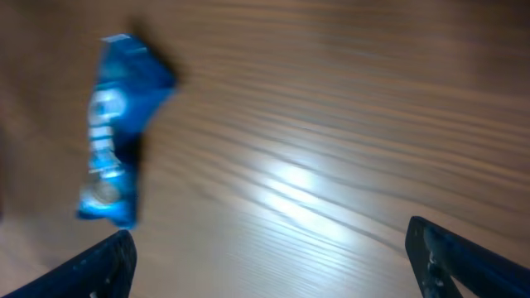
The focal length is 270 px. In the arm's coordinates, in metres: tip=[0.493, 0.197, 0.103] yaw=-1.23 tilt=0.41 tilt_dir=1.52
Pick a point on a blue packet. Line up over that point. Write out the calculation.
Blue packet: pixel (135, 85)
Where the gripper would land: (320, 158)
Offset right in the picture ≈ -0.134 m
Offset up in the picture ≈ 0.050 m
Picture right, in the arm's axes = (cos(yaw), sin(yaw)) = (cos(-1.23), sin(-1.23)) = (0.334, -0.942)
Picture up, in the arm's axes = (-sin(yaw), cos(yaw)) = (0.942, 0.334)
Move = offset right × picture right + offset up × picture up = -0.134 × (0.334, -0.942) + 0.050 × (0.942, 0.334) = (0.002, 0.143) m
Goal = tip + move = (0.493, 0.197) + (0.002, 0.143) = (0.495, 0.340) m
Length of the move = √(0.002² + 0.143²) = 0.143 m
Lined up before moving (within 0.02 m)? 0.143 ≥ 0.02, so no
